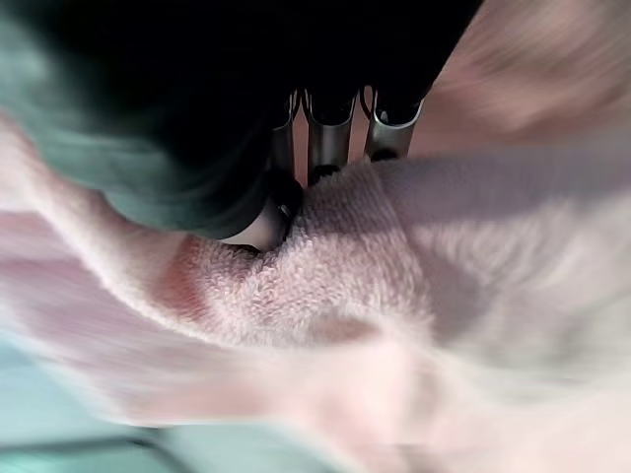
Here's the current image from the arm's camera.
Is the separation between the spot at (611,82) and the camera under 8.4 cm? No
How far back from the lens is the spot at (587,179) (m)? 0.140 m
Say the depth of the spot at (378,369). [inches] 8.4 in
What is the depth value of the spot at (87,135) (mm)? 53 mm
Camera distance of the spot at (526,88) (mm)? 167 mm
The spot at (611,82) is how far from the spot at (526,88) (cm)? 4.1 cm
